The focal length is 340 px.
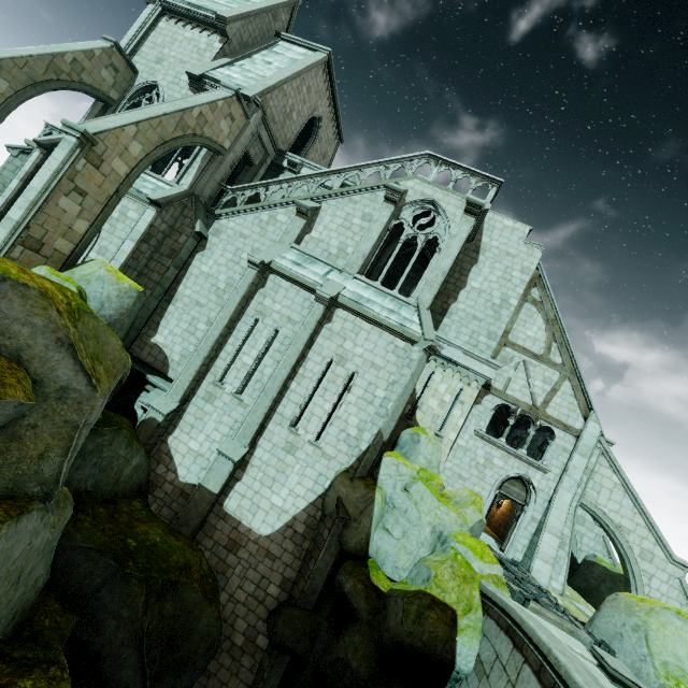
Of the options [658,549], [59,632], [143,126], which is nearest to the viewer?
[59,632]

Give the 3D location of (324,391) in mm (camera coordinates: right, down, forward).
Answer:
(-733, 1764, 12688)

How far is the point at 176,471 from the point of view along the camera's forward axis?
12414 mm

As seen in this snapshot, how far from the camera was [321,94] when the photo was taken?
20.5 meters

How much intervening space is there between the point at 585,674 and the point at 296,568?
8.37 meters

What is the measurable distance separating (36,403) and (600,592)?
22.8 meters

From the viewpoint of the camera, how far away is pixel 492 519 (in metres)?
19.8

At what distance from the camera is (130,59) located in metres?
16.8

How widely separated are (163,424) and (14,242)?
711cm

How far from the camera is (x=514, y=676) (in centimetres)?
624

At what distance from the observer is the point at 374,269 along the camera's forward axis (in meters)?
17.2

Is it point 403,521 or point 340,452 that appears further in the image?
point 340,452

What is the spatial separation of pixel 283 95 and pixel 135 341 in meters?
14.2

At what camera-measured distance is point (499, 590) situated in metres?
8.69

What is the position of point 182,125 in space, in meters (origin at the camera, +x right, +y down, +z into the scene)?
(-6.20, -8.38, 13.18)

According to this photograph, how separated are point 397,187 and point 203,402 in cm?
1152

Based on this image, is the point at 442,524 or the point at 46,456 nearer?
the point at 46,456

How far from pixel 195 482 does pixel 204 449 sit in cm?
112

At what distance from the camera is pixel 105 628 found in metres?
7.74

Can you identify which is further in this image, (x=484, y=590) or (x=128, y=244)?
(x=128, y=244)

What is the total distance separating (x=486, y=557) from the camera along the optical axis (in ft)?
30.7

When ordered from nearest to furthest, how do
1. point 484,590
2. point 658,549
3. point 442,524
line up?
point 484,590, point 442,524, point 658,549

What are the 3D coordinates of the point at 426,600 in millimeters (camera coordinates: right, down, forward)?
(1942, 6056, 8125)
